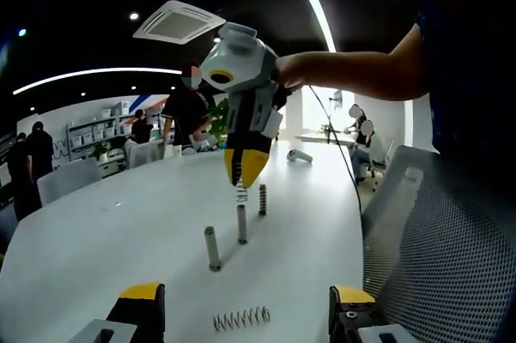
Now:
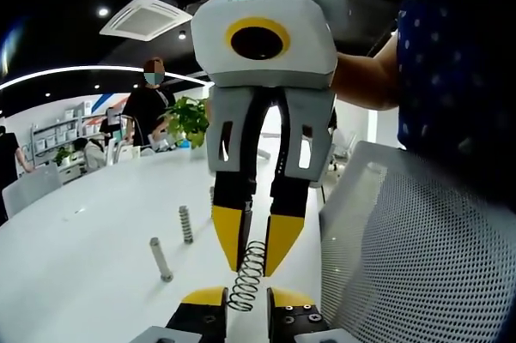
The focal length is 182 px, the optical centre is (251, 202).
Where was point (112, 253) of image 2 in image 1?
[157, 243]
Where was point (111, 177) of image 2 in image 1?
[152, 173]
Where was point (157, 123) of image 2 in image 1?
[199, 123]
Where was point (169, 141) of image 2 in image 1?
[211, 141]
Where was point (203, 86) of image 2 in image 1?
hidden
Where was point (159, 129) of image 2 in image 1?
[200, 129]
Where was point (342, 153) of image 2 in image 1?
[380, 159]
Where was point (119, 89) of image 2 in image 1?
[157, 91]
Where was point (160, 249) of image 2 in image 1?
[214, 239]
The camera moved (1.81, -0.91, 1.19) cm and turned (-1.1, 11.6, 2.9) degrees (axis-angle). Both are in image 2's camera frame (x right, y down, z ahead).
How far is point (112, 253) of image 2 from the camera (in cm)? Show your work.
Same point in image 1: (157, 243)
Lens distortion: too large to triangulate
Estimated depth ≈ 22.0 cm
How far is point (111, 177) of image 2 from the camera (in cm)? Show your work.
Same point in image 1: (152, 173)
Lens distortion: too large to triangulate
Estimated depth ≈ 66.5 cm
